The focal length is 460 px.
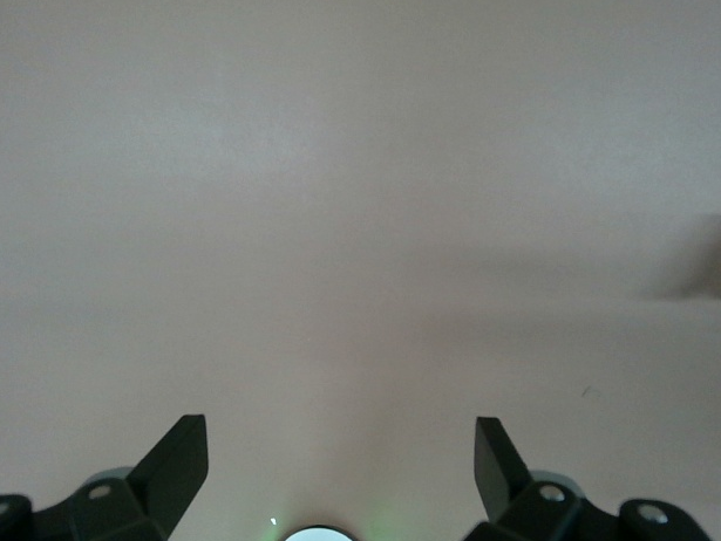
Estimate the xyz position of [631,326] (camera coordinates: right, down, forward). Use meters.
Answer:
(0.391, 0.080, 0.644)

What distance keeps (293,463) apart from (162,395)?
0.23 meters

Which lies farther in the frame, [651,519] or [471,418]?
[471,418]

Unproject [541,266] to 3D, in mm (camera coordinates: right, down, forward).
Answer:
(254, -6, 633)

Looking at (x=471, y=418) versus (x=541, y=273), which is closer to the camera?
(x=541, y=273)

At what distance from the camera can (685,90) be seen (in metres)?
0.58

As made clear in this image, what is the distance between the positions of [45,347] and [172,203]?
298 millimetres

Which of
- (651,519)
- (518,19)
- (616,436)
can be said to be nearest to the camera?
(651,519)

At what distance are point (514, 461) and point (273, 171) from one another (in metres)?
0.56

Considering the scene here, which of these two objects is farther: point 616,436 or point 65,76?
point 616,436

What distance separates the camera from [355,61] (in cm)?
59.3

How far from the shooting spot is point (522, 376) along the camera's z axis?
2.176 ft

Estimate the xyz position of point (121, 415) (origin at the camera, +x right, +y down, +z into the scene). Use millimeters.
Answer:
(-365, 221, 695)

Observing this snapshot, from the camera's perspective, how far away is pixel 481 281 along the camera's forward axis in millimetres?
640

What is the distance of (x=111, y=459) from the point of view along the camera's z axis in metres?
0.71

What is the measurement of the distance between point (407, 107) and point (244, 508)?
65.4cm

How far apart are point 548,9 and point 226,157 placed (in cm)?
46.2

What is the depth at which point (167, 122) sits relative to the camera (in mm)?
615

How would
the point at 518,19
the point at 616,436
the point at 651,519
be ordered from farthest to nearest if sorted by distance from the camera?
the point at 616,436
the point at 518,19
the point at 651,519

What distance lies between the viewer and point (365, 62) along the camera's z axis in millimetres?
593

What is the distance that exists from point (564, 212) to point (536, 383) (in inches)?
9.94

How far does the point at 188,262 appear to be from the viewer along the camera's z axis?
2.131 feet

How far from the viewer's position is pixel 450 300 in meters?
0.65
